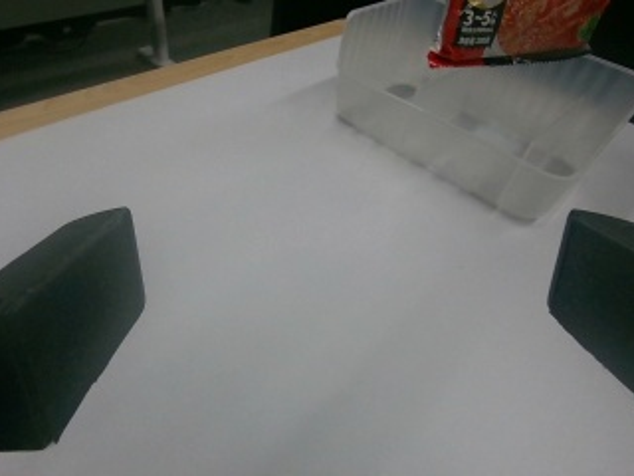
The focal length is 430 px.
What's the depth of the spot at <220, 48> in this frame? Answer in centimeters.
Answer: 195.9 cm
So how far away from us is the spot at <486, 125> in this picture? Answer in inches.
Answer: 17.3 in
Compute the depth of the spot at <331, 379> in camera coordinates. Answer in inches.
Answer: 9.2 in
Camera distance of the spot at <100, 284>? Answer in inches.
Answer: 3.1 in
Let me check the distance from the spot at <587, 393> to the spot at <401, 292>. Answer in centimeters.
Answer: 12.1 cm
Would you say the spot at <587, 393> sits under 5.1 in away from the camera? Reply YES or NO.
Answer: NO
